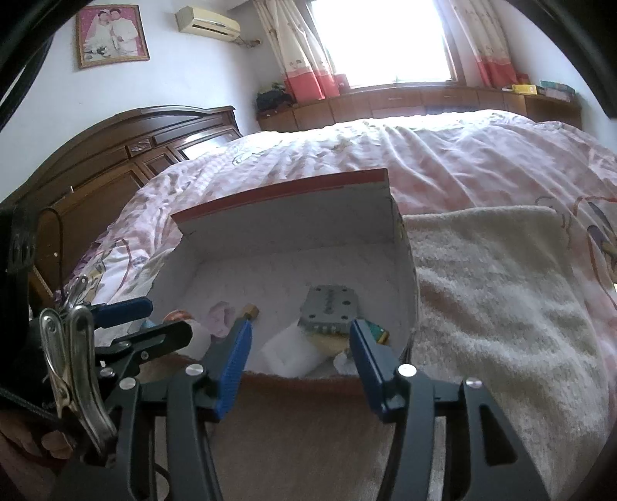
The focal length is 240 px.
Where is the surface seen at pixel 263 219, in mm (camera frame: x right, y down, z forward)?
(-38, -50, 259)

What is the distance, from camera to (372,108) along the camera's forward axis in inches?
70.24

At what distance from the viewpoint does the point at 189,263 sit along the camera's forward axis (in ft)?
1.034

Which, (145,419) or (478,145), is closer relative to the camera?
(145,419)

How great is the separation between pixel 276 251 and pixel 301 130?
7.426 feet

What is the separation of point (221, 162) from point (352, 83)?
2.238m

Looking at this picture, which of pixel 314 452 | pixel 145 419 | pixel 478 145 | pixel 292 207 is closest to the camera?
pixel 145 419

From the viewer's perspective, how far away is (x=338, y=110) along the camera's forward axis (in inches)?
74.79

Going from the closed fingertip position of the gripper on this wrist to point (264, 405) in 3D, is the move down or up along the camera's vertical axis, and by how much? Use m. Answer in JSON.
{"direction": "down", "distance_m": 0.078}

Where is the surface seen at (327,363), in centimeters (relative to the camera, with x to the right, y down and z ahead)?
(2.2, 7.6, 16.6)

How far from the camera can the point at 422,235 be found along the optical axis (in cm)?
23.4

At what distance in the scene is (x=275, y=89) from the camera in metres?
2.036

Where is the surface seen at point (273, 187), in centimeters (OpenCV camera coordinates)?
(-2.4, -7.6, 22.7)

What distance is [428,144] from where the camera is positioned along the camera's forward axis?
360mm

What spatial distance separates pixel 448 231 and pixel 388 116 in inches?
85.11

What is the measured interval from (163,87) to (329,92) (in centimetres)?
166.4

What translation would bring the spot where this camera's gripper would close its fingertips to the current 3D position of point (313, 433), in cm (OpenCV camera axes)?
(1.0, 8.7, 0.9)

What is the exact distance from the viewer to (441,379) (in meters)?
0.133

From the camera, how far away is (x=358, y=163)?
0.391 meters

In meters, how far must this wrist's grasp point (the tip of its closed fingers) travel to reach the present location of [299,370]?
0.052

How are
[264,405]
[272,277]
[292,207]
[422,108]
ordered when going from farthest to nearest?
[422,108] → [272,277] → [292,207] → [264,405]

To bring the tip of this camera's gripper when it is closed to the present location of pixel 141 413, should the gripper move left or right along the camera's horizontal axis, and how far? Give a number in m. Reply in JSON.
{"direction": "left", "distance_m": 0.054}

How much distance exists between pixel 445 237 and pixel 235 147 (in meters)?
1.039

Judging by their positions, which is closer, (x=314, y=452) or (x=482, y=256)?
(x=314, y=452)

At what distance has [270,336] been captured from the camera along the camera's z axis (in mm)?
209

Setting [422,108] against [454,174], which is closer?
[454,174]

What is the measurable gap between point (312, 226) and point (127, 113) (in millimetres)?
1358
